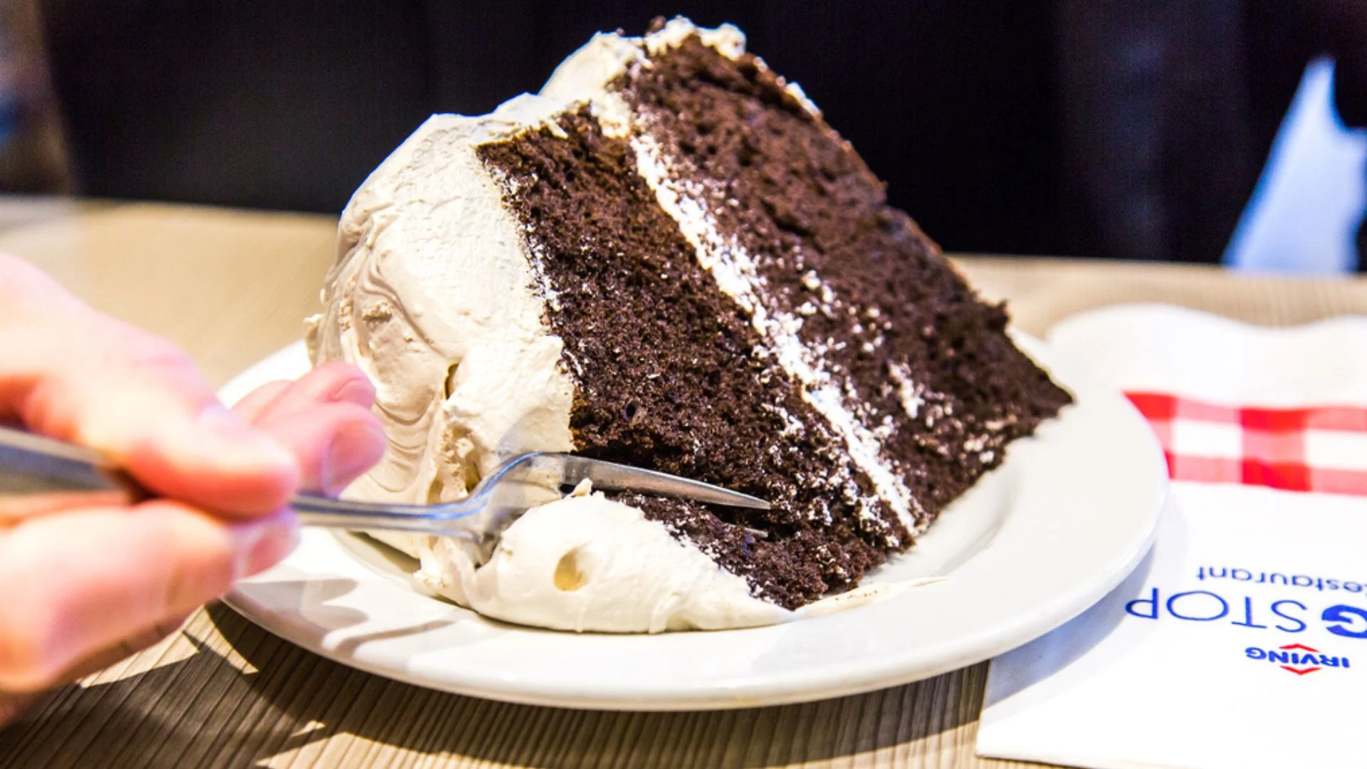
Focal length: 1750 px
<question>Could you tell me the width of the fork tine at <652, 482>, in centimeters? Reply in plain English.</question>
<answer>0.4cm or so.</answer>
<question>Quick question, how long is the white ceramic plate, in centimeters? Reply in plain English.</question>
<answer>It's 16.3cm long.</answer>
